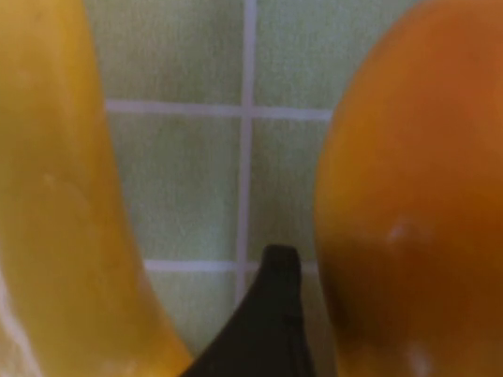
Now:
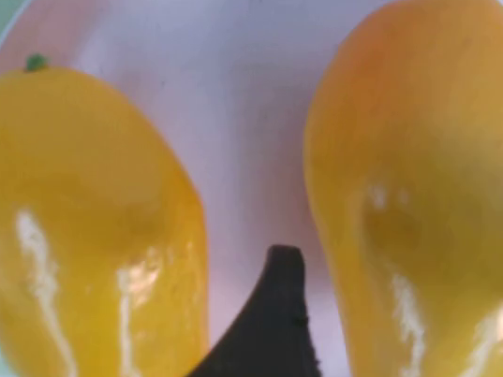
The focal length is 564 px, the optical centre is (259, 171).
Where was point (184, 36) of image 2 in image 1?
out of view
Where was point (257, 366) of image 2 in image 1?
on the gripper
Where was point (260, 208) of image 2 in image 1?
out of view
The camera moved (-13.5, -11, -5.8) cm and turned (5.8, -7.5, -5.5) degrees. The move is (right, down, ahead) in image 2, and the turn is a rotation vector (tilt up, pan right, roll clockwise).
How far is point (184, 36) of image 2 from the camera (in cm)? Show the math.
In image 1: out of view, so can't triangulate
Estimated depth ~ 19.3 cm
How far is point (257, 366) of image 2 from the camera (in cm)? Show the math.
In image 1: it moves with the camera, so can't triangulate
Estimated depth ~ 7.0 cm
